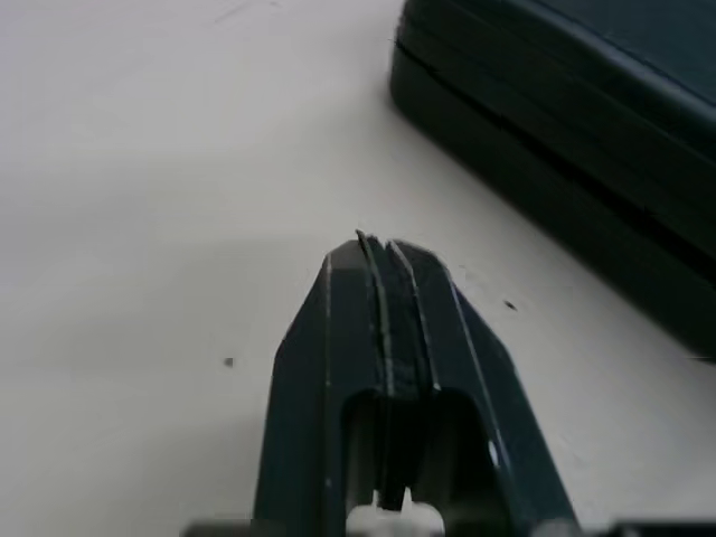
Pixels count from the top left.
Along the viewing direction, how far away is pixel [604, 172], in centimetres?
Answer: Around 14.5 centimetres.
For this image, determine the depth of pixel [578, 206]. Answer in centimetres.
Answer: Estimated at 15.6 centimetres.
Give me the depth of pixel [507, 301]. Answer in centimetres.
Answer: Close to 15.3 centimetres.
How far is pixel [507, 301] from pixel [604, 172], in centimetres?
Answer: Looks like 5.3 centimetres.
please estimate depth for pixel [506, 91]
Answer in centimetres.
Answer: Approximately 15.8 centimetres.
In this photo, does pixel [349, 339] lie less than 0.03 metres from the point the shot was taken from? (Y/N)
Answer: N
